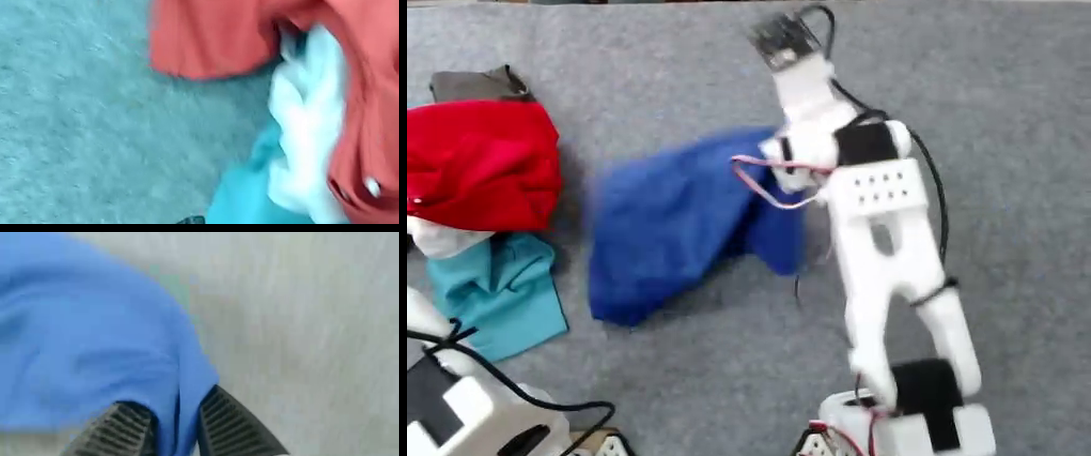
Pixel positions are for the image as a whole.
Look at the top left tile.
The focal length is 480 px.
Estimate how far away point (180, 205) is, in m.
0.28
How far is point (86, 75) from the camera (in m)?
0.27
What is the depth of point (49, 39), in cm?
26.9
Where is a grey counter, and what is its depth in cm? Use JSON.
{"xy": [20, 107], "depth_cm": 27.1}
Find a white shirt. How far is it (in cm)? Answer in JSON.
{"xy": [310, 129], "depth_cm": 21.6}
